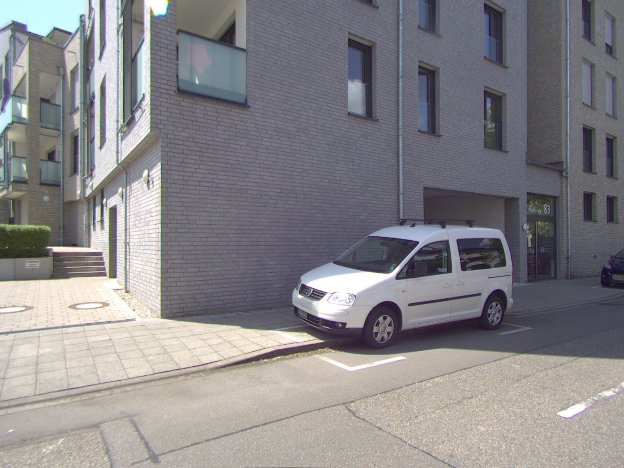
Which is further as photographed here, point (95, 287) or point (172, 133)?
point (95, 287)

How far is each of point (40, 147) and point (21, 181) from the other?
16.4 ft

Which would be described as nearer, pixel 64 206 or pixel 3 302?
pixel 3 302

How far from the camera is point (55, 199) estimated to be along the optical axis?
18347 millimetres

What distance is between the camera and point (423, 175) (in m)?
11.4

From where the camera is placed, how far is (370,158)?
10.1 meters

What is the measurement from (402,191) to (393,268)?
530cm

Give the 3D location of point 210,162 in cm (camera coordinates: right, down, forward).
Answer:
(-200, -135, 747)

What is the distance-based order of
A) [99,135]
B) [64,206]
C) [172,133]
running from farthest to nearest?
[64,206]
[99,135]
[172,133]

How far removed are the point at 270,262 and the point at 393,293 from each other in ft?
10.6

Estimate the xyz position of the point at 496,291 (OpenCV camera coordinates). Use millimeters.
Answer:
(3479, 1046, 7463)

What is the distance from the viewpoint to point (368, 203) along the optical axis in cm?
1007

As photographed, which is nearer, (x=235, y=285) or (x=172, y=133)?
(x=172, y=133)

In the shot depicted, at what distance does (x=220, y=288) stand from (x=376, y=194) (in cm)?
488

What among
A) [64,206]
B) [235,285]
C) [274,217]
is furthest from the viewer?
[64,206]

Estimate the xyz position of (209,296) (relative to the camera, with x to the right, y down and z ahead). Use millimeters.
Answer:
(-2016, 1191, 7432)

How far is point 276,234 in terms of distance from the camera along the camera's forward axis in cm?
839

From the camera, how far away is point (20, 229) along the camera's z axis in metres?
11.4

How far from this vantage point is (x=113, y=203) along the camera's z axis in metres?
10.7

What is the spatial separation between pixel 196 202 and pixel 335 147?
3.77m

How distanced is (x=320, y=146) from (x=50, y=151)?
19.2m

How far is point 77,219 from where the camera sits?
17.3 m

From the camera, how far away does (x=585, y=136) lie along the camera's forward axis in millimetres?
18616
